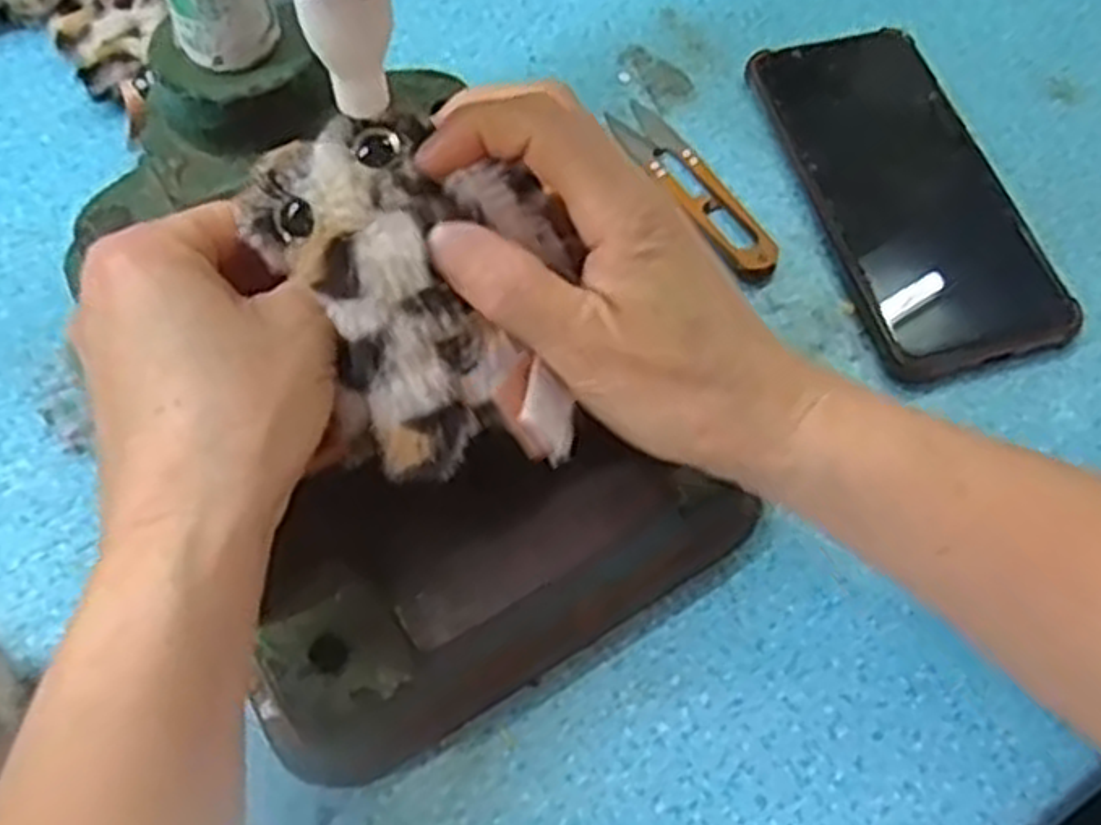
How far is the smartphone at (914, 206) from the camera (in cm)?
44.7
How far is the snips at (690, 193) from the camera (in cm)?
44.5
